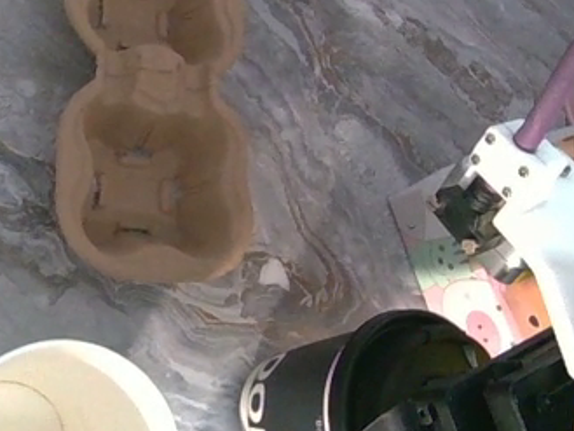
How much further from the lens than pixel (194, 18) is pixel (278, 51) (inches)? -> My estimate is 2.4 in.
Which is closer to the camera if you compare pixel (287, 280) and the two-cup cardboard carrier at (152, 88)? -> The two-cup cardboard carrier at (152, 88) is in front.
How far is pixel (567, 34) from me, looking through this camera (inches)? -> I'd say 25.6 in.
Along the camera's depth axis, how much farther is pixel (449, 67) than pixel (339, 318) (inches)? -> I'd say 4.4 in.
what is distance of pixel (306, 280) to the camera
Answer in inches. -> It's 16.9 in away.
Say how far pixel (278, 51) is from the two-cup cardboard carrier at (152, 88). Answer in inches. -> It's about 5.3 in.
